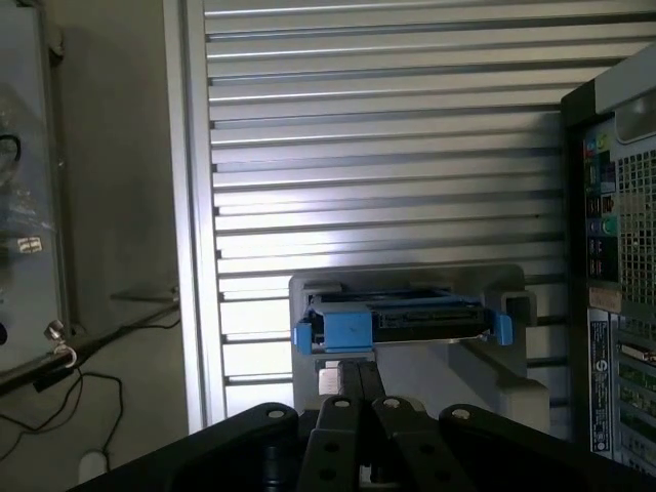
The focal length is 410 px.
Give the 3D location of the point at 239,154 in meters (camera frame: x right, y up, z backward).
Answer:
(-0.081, 0.089, -0.372)

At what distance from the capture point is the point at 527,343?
0.374 metres

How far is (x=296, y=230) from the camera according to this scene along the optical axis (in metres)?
0.373

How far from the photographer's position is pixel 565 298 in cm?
37.2

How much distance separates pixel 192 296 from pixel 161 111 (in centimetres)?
99.1

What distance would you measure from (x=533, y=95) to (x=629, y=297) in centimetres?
19.3

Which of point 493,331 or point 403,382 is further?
point 403,382

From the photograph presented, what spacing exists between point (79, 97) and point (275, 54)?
1.099 metres

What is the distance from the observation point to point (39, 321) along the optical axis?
1.061 meters

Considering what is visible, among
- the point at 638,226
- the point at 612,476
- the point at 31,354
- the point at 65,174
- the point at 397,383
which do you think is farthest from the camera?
the point at 65,174

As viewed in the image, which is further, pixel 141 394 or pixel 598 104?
pixel 141 394

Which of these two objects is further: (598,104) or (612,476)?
(598,104)

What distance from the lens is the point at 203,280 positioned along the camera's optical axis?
373mm

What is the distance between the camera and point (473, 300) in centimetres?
24.5

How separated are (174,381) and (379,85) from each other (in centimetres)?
111.9

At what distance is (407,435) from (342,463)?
1.8cm

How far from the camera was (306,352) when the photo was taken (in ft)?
0.687

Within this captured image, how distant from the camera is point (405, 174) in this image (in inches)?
14.58

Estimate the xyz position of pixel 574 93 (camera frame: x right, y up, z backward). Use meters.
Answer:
(0.209, 0.133, -0.338)

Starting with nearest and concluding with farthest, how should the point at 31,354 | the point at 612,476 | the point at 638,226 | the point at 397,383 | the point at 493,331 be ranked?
the point at 612,476, the point at 493,331, the point at 638,226, the point at 397,383, the point at 31,354

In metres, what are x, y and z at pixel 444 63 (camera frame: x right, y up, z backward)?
(0.107, 0.172, -0.367)

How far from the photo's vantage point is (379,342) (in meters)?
0.218

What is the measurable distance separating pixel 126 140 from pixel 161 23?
36.3 cm
